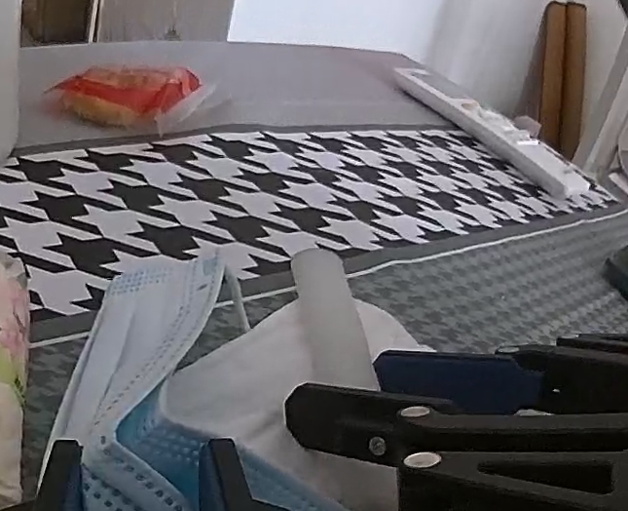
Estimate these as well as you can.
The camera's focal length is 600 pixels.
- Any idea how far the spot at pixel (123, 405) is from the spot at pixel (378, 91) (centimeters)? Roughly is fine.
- roughly 42 centimeters
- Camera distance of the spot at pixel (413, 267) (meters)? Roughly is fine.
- roughly 0.28 meters
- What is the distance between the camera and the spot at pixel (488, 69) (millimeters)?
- roughly 2018 millimeters
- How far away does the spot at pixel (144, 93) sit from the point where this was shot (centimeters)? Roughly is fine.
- roughly 31 centimeters
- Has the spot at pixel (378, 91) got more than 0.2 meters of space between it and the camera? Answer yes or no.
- yes
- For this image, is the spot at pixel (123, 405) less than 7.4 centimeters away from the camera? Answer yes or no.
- no
